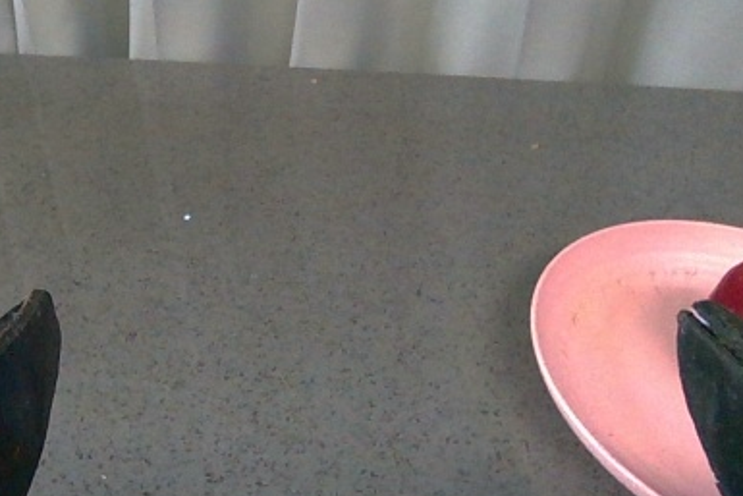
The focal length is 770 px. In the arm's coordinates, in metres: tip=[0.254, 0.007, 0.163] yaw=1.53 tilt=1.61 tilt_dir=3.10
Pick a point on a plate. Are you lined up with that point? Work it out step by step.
Plate: at (610, 294)
Spot straight below the gripper: below the picture
Error right in the picture ~ 0.187 m
Error up in the picture ~ 0.286 m
Picture right, in the arm's axes = (cos(yaw), sin(yaw)) = (cos(1.53), sin(1.53)) = (0.041, 0.999)
Picture up, in the arm's axes = (-sin(yaw), cos(yaw)) = (-0.999, 0.041)
Move = error right * picture right + error up * picture up = 0.187 * (0.041, 0.999) + 0.286 * (-0.999, 0.041) = (-0.278, 0.199) m
Target = tip + move = (0.254, 0.007) + (-0.278, 0.199) = (-0.024, 0.206) m
Length of the move = sqrt((-0.278)**2 + 0.199**2) = 0.342 m
Lined up (within 0.02 m)? 0.342 >= 0.02, so no
